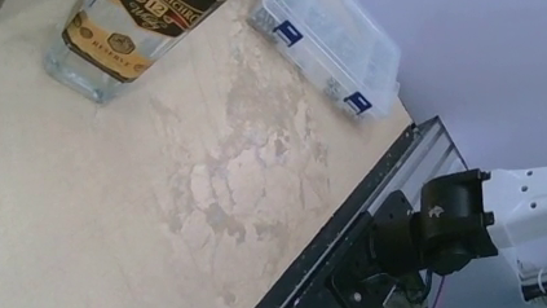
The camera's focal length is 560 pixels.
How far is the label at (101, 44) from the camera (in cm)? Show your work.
Physical span ~ 6.0 cm
Edges: (69, 24), (142, 70)
Span in the image = sqrt((142 - 69)**2 + (70 - 24)**2) = 86 px
Distance = focal length * physical span / span in the image = 560 * 6.0 / 86 = 39.1 cm
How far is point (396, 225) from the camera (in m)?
0.608
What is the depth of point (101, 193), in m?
0.439
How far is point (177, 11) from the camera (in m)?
0.371
